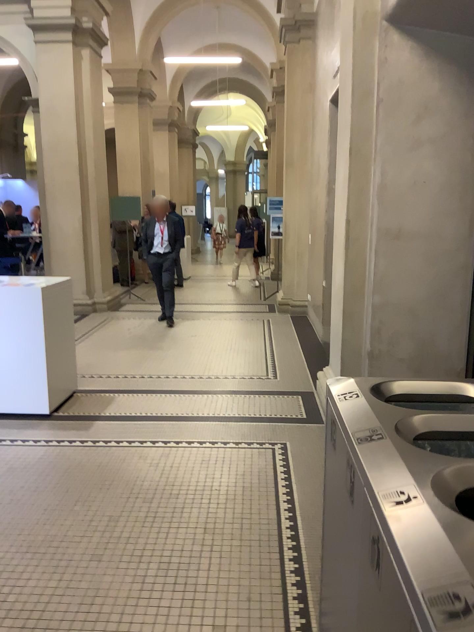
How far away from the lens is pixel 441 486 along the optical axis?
97 cm

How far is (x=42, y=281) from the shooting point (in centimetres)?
398

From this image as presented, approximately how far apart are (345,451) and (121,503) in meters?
1.84

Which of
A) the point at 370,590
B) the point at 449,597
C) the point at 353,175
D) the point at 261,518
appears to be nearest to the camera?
the point at 449,597

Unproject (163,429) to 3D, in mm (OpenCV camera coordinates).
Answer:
(-524, 864, 3760)

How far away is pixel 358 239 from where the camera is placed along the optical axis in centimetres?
371

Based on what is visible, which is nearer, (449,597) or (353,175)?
(449,597)

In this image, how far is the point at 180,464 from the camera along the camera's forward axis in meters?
3.20

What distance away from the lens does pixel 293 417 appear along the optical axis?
3.99 m

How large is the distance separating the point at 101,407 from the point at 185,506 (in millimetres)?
1679

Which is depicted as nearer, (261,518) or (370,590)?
(370,590)

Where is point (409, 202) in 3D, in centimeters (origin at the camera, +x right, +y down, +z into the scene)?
(115, -71, 348)

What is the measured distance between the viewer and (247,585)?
2.15m

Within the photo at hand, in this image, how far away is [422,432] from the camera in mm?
1286

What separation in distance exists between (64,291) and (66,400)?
0.88 metres

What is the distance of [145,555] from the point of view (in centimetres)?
236

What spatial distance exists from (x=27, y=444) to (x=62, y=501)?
0.86 metres

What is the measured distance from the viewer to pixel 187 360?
497cm

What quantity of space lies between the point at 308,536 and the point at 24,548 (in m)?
1.30

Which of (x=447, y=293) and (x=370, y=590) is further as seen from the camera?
(x=447, y=293)

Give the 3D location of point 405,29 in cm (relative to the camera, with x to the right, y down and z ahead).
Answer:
(104, -173, 324)

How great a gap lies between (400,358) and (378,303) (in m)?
0.41

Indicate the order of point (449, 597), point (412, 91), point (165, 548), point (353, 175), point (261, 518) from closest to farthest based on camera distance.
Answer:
point (449, 597)
point (165, 548)
point (261, 518)
point (412, 91)
point (353, 175)
